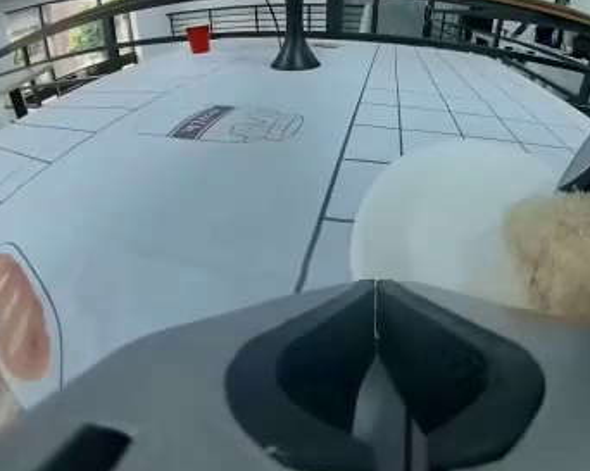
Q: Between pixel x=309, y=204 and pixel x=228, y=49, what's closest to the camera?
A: Pixel x=309, y=204.
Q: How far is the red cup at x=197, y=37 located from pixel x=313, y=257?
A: It comes to 723mm.
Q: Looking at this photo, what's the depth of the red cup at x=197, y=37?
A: That's 570mm.
